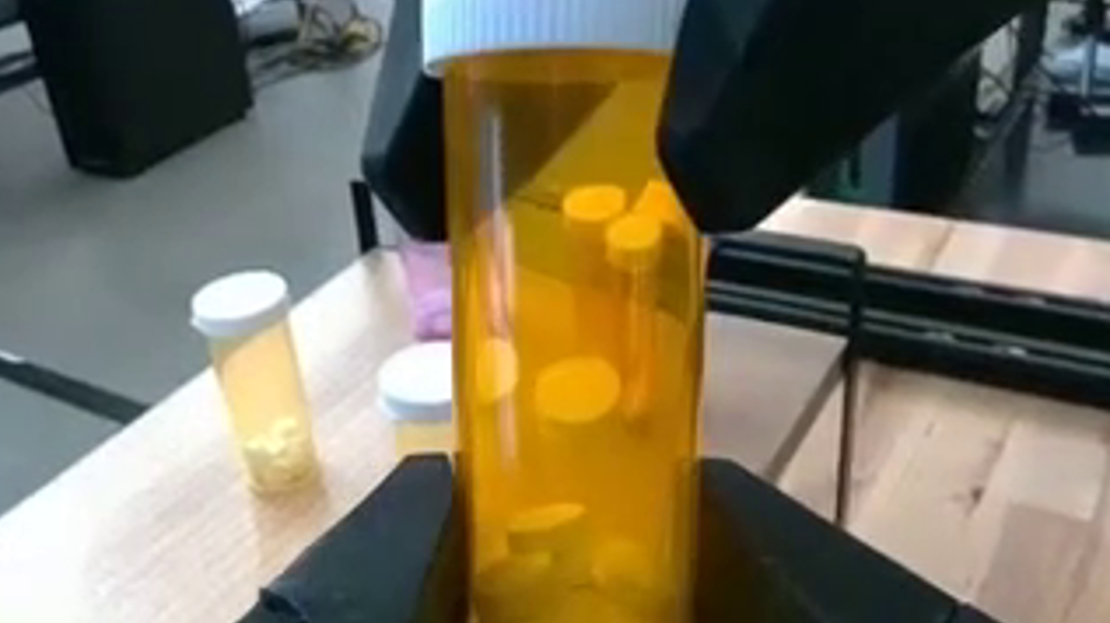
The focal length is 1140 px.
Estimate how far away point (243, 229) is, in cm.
280.6
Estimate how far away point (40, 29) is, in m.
3.075
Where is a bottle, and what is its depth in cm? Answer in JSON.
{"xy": [576, 257], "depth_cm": 9.1}
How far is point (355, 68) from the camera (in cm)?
378.2
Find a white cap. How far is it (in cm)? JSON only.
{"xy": [593, 5], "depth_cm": 8.7}
